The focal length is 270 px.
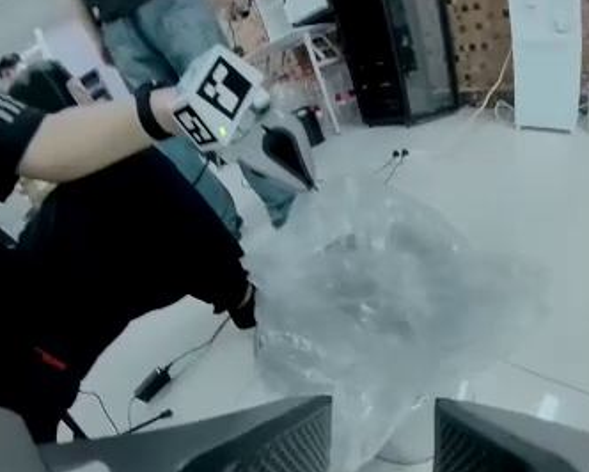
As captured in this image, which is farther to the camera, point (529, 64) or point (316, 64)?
point (316, 64)

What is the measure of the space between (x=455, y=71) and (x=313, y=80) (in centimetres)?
97.1

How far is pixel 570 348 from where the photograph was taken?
285 millimetres

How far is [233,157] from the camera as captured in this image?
32.9 centimetres

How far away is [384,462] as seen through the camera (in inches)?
13.17

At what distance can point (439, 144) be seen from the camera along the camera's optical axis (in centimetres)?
114.8

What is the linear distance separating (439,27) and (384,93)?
517 millimetres

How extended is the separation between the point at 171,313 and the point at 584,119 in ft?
6.993

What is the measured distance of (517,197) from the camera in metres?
0.644

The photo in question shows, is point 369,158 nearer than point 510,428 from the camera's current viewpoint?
No

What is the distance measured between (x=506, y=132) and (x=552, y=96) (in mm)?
281

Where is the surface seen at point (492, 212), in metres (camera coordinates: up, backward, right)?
(0.088, -0.651, 0.576)

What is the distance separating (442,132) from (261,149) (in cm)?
130.0

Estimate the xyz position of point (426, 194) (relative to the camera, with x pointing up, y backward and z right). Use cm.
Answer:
(15.9, -86.6, 45.7)

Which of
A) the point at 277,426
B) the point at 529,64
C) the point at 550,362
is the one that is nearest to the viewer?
the point at 277,426

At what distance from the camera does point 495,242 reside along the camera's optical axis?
56.1 centimetres

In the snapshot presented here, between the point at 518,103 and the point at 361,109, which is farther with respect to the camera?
the point at 361,109

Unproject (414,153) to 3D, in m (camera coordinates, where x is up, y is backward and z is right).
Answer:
(0.411, -1.172, 0.547)

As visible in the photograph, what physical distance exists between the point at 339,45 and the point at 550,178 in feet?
5.518

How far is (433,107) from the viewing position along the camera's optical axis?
145.3 cm

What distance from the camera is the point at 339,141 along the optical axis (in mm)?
1771

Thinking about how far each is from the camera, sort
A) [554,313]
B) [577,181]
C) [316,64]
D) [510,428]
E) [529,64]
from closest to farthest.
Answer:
[510,428]
[554,313]
[577,181]
[529,64]
[316,64]

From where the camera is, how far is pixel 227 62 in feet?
0.890
